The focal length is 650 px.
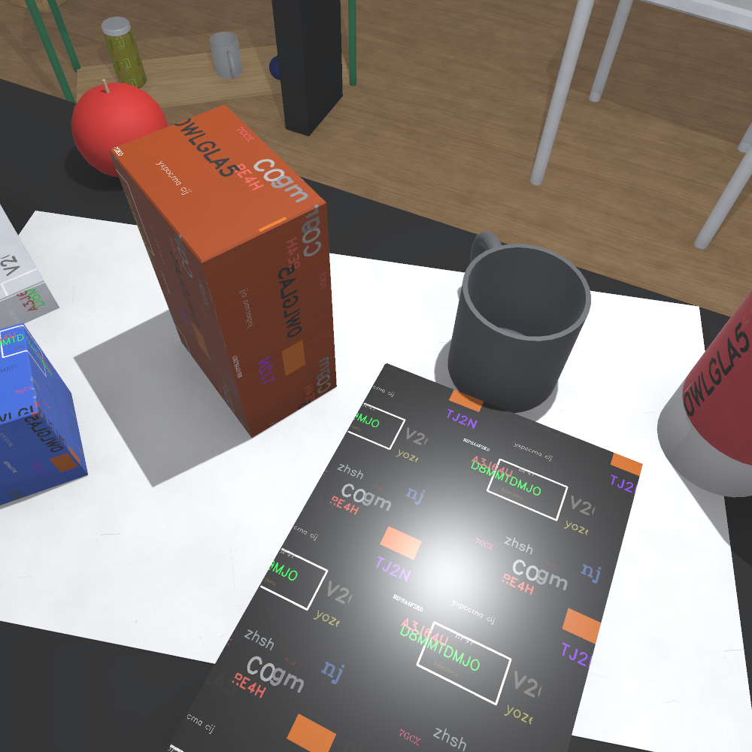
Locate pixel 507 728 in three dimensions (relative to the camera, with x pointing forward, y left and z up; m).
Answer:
(0.305, -0.062, -0.165)

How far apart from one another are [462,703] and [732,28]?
2195 millimetres

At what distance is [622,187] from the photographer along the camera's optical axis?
1485 millimetres

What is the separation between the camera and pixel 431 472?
14.87 inches

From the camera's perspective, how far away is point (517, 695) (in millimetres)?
313

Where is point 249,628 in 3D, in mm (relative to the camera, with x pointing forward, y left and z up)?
(328, 64, -127)

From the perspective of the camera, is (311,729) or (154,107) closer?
(311,729)

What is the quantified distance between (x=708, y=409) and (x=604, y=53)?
1.500 m

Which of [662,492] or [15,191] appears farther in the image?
[15,191]

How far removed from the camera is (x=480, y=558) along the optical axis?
0.350 meters

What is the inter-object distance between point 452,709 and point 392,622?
48 millimetres

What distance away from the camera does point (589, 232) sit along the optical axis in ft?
4.595

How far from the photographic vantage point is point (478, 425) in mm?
396

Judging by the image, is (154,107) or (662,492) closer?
(662,492)

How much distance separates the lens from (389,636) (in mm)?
327

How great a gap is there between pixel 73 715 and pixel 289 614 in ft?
0.379

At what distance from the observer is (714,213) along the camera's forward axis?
130.9 centimetres

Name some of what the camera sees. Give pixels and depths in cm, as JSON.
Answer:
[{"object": "mug", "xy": [520, 307], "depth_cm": 44.1}]
